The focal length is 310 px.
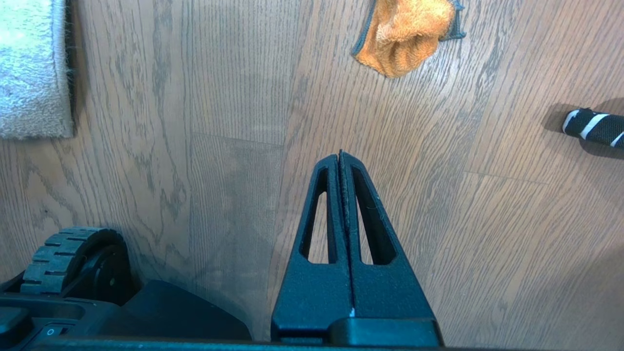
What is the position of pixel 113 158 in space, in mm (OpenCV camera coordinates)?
(-284, -24, 448)

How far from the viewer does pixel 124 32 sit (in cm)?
38.6

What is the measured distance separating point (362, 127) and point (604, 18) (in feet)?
0.981

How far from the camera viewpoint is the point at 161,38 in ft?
1.273

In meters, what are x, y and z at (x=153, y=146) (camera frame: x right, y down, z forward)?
(-0.222, -0.040, 0.439)

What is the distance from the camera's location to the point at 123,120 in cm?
42.7

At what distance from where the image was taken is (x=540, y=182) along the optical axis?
428 mm

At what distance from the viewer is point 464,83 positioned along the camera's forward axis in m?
0.391

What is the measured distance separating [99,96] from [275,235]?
1.014 ft

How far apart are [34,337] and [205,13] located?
0.387 metres

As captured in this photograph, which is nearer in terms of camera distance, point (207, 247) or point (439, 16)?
point (439, 16)

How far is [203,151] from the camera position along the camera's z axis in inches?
17.29

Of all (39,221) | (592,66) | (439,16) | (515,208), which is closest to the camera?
(439,16)

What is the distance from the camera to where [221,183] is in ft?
1.494

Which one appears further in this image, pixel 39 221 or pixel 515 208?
pixel 39 221

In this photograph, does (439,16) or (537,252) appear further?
(537,252)

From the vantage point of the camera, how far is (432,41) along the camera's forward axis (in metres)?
0.318

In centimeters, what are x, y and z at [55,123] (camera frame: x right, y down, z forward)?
(-34.3, -6.8, 41.7)

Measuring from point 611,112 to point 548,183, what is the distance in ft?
0.366

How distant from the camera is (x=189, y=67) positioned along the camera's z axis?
0.399 metres

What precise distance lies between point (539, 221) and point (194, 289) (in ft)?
1.805

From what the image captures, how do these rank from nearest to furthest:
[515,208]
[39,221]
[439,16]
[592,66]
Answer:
[439,16] → [592,66] → [515,208] → [39,221]

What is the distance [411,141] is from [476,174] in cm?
10.6
